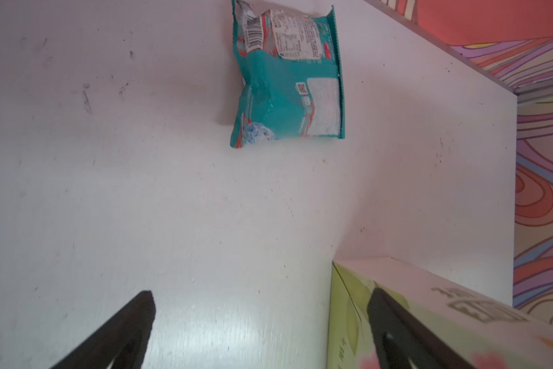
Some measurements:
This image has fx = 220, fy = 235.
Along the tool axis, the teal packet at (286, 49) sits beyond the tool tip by 0.183 metres.
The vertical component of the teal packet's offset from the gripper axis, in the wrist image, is 0.101 metres up.
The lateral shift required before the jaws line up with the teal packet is 0.030 metres right.
